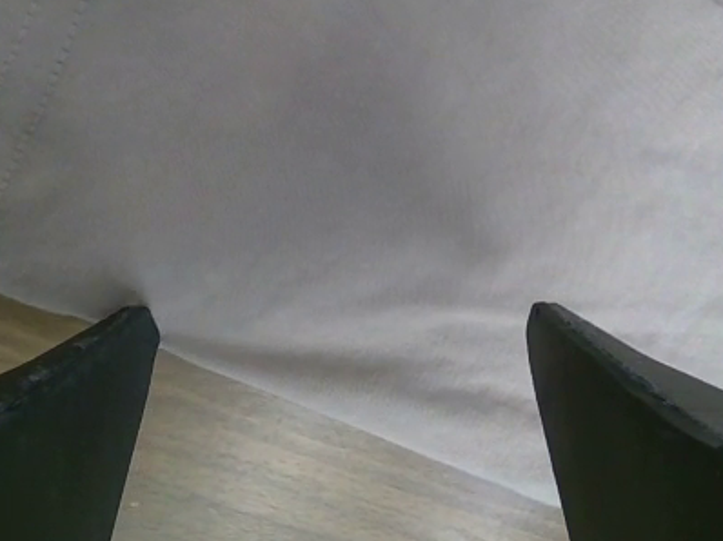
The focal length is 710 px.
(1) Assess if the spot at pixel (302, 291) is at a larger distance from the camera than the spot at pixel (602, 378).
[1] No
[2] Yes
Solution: [2] Yes
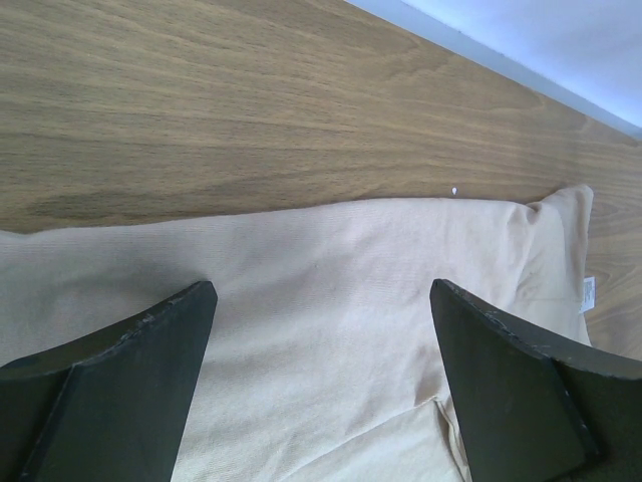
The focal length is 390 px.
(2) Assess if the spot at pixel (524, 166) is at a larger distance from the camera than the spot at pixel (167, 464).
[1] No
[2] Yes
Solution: [2] Yes
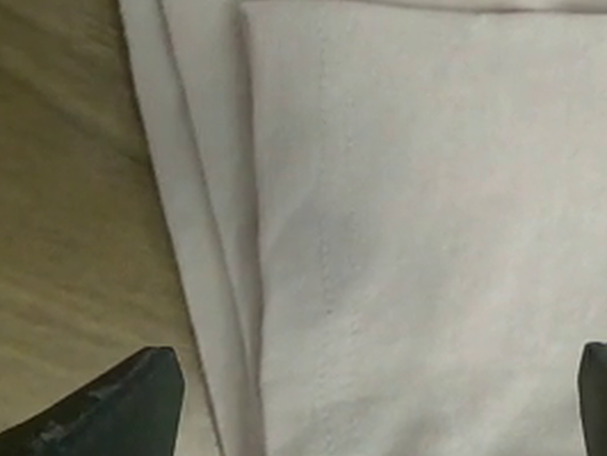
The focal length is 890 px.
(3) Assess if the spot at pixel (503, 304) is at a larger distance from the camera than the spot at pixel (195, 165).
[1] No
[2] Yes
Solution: [2] Yes
